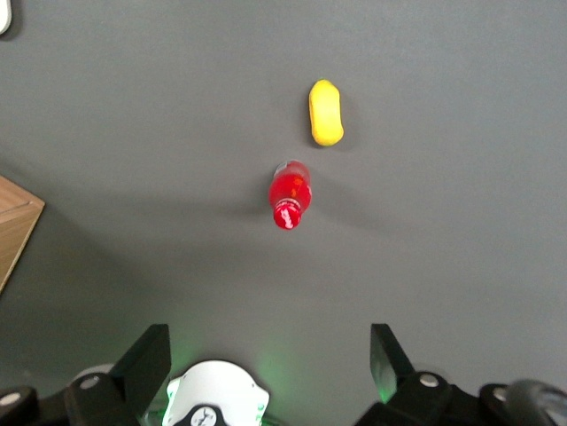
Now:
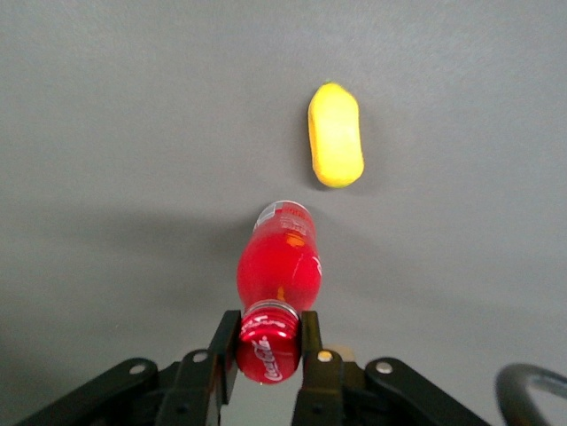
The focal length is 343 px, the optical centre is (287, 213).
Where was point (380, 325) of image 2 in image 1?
[356, 239]
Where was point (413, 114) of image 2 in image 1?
[377, 98]
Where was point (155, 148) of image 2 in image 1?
[210, 121]
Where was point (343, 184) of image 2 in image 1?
[330, 143]
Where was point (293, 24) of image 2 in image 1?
[299, 40]
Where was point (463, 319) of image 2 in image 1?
[412, 235]
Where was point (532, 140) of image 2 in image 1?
[456, 115]
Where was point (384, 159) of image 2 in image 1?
[358, 128]
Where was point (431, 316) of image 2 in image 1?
[390, 233]
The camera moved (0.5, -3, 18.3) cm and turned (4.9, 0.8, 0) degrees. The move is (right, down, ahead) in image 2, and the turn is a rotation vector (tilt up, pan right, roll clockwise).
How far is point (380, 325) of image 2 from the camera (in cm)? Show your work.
Match in image 1: (356, 239)
Lens distortion: small
With the camera's turn undone = (356, 239) rotated by (-4.9, -0.8, 0) degrees = (352, 269)
Parallax in y = 269 - 325 = -56 px
Pixels from centre = 269 - 213 = 56 px
Depth = (focal length * move down - pixels from centre * move ahead) / parallax = (343 * (-3) - 56 * 18.3) / (-56) = (-1029 - 1024.8) / (-56) = -2053.8 / (-56) = 36.7 cm
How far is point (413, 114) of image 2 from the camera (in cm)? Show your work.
Match in image 1: (377, 98)
Lens distortion: small
With the camera's turn undone = (377, 98) rotated by (-4.9, -0.8, 0) degrees = (370, 130)
Parallax in x = 370 - 413 = -43 px
Pixels from centre = 370 - 287 = 83 px
Depth = (focal length * move right - pixels from centre * move ahead) / parallax = (343 * 0.5 - 83 * 18.3) / (-43) = (171.5 - 1518.9) / (-43) = -1347.4 / (-43) = 31.3 cm
